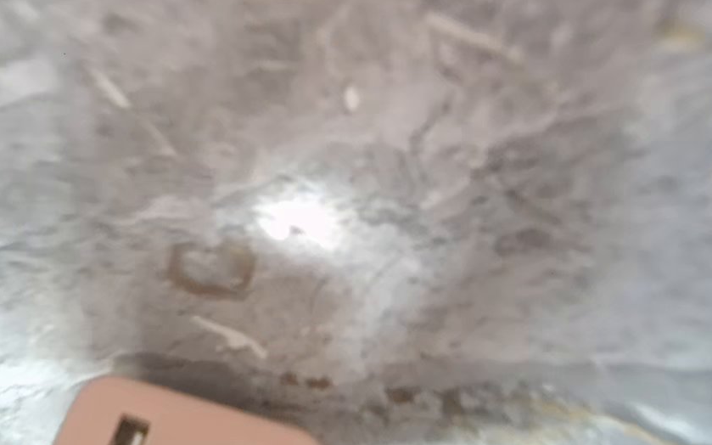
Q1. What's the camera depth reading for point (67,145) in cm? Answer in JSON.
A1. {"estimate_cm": 7.0}

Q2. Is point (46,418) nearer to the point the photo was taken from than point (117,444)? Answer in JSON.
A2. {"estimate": false}

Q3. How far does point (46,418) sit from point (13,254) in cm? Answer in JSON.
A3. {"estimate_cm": 4.6}

